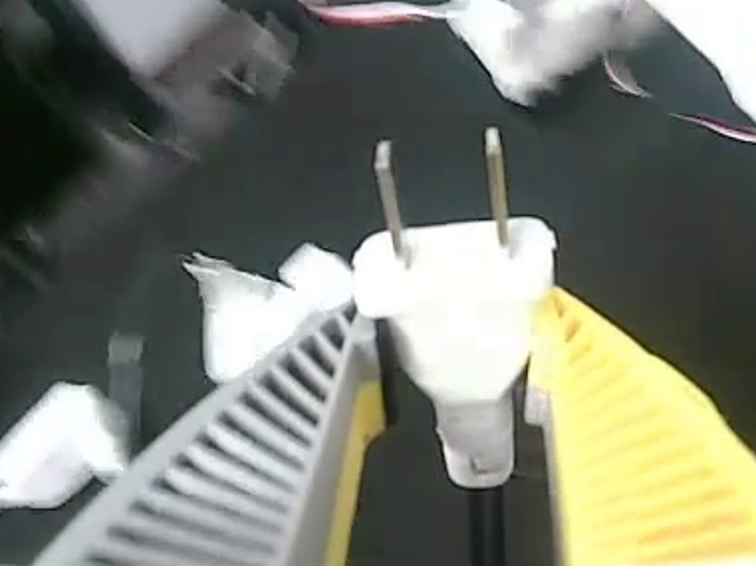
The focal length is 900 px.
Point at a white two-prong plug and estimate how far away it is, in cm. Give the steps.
Pixel: (459, 290)
Edges: (356, 282), (533, 320)
Apparent size = √((533 − 356)² + (320 − 282)²) = 181 px
Physical size ≈ 2.5 cm
Distance = focal length × physical size / apparent size = 900 × 2.5 / 181 = 12.4 cm
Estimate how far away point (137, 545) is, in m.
0.082
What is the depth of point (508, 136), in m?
0.491
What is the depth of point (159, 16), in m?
1.741
